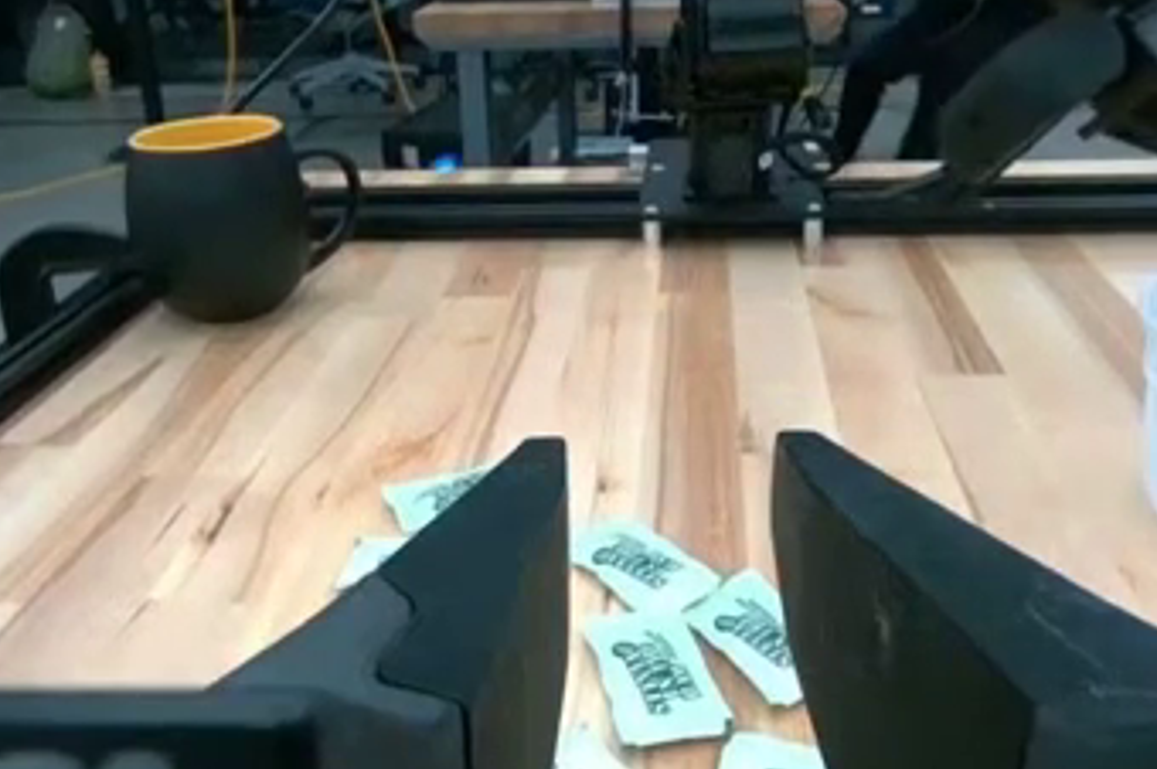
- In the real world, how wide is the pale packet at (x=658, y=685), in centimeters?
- Around 3.2 centimeters, I'd say.
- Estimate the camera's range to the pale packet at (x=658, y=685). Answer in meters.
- Estimated at 0.344 meters.
